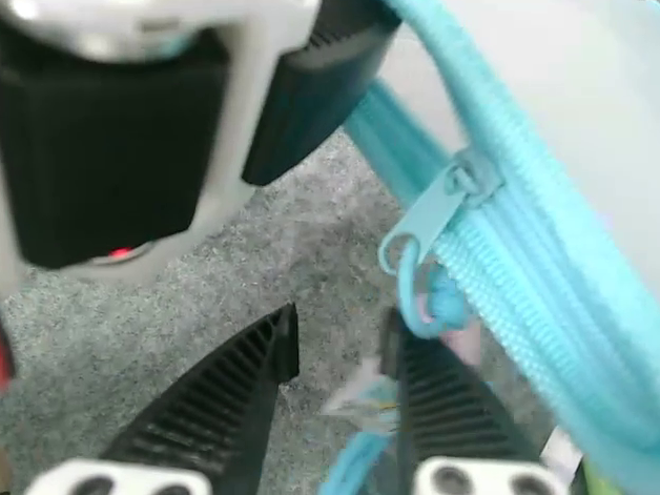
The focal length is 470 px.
**Question:** Compare the depth of point 231,74 and point 459,225. Which is farther?
**Answer:** point 459,225

**Question:** Guess how far point 157,308 is from the lens. Roughly is fine.
**Answer:** 187 mm

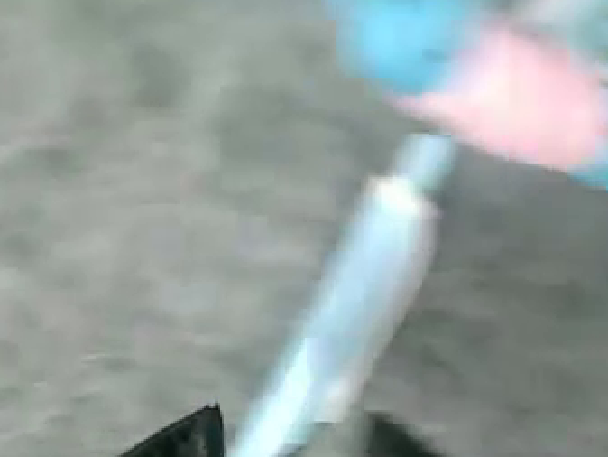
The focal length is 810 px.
**Question:** Guess how far point 213,320 is from the lens. Roughly is fine.
**Answer:** 160 mm

